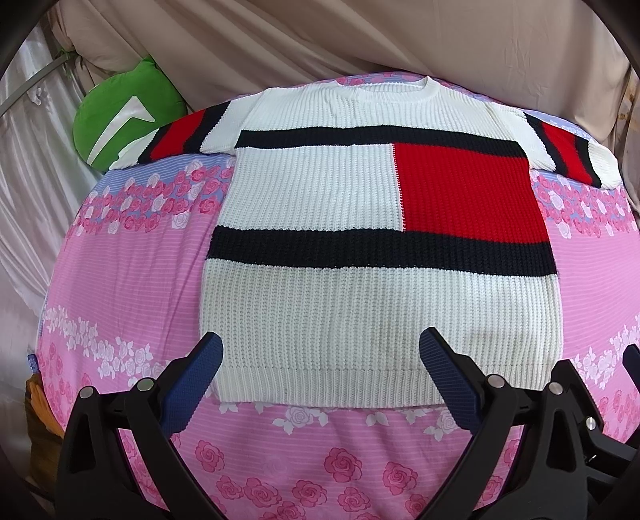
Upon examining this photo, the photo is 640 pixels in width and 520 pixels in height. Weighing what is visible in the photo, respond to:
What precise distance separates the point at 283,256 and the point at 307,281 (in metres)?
0.039

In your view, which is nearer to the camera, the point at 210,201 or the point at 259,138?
the point at 210,201

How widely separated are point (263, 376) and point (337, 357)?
0.234 ft

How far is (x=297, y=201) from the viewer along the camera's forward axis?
0.288m

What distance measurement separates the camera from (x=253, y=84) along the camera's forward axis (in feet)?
1.543

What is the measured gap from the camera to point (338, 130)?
1.124 feet

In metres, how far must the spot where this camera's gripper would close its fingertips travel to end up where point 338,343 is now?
0.093

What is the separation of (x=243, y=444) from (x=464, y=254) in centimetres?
29.2

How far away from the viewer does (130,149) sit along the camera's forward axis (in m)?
0.435

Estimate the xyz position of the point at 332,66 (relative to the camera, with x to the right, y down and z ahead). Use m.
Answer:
(0.029, -0.435, 0.423)

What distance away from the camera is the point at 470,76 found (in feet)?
1.109

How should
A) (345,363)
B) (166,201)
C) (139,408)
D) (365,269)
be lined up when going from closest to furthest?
(139,408) < (345,363) < (365,269) < (166,201)

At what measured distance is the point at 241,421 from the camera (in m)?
0.189

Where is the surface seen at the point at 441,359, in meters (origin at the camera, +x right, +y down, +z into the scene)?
(0.050, 0.041, 0.087)

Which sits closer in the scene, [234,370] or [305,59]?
[234,370]

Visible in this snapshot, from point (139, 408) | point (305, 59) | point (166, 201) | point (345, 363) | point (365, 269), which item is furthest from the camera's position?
point (305, 59)

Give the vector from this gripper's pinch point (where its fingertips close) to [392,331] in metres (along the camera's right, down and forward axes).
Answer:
(0.066, 0.029, 0.079)

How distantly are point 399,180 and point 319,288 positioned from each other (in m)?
0.166

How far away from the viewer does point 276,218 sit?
28.3 centimetres

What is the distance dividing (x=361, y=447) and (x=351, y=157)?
33.8 centimetres

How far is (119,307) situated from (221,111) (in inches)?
16.06

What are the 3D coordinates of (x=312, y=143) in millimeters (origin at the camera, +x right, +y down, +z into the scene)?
(-10, -174, 337)

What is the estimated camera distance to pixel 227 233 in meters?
0.281

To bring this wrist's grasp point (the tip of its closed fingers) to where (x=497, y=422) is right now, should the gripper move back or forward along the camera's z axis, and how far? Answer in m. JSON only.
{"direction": "back", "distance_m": 0.087}

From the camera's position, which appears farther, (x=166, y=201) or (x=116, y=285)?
(x=166, y=201)

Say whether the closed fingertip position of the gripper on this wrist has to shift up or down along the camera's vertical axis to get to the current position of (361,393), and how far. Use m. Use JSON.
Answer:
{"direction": "down", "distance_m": 0.080}

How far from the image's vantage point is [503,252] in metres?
0.223
